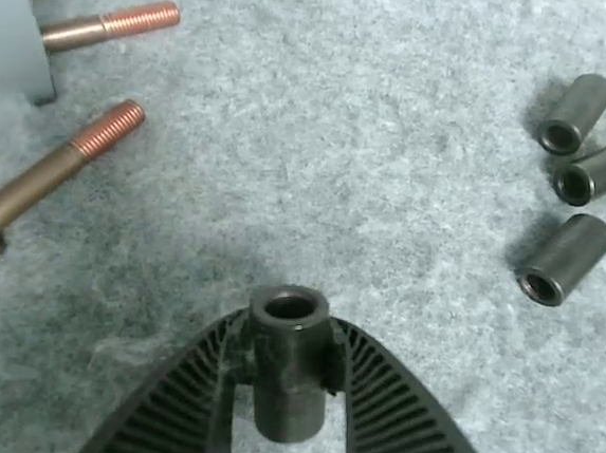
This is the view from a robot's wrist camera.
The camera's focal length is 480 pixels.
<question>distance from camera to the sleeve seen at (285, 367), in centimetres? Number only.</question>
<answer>10.7</answer>
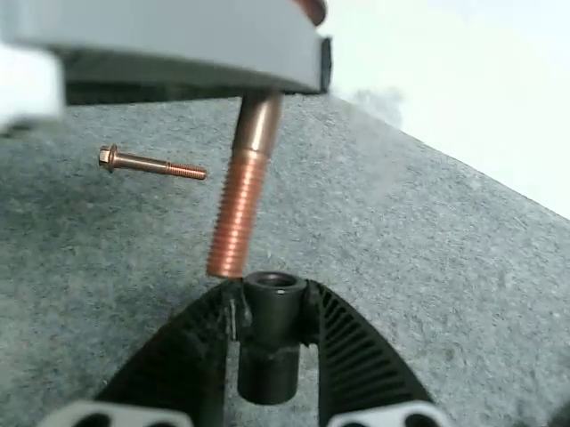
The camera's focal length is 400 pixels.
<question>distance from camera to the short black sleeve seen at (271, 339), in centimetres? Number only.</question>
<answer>11.3</answer>
